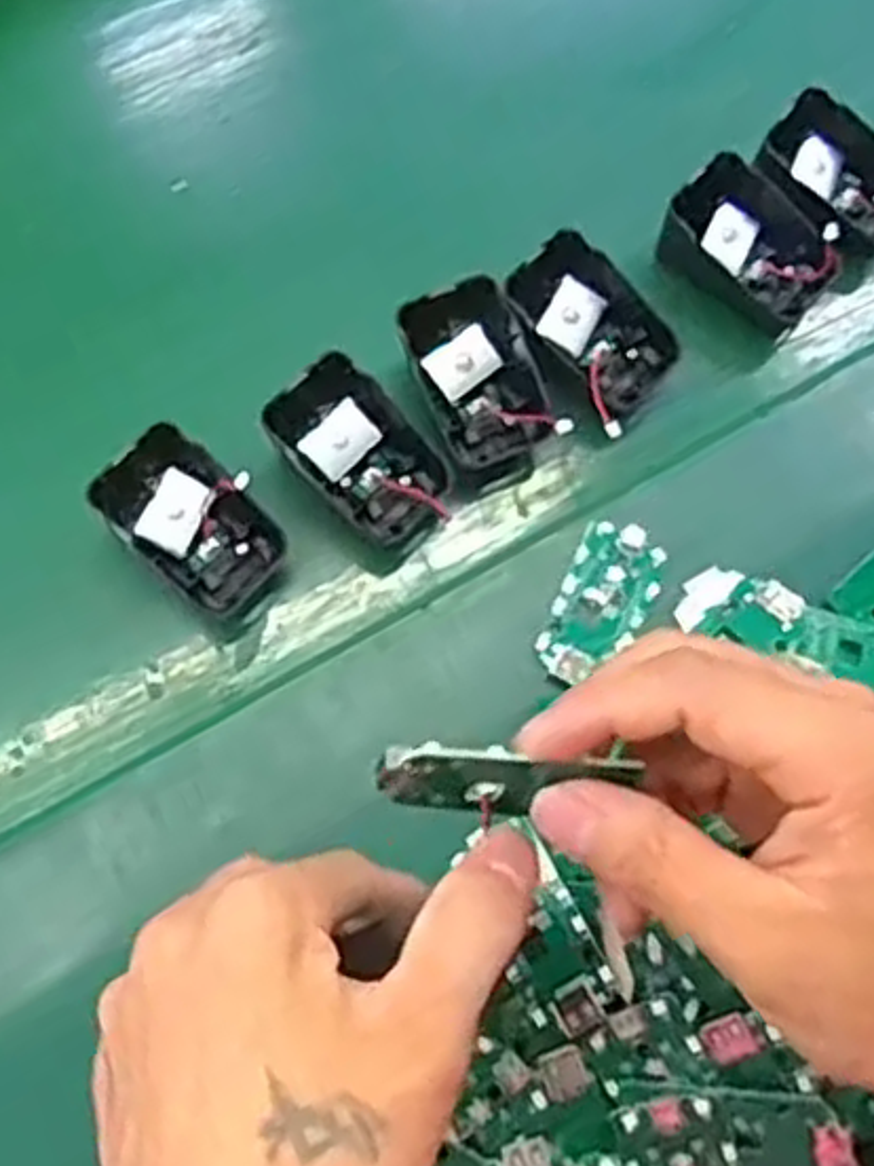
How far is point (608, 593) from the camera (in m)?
0.424
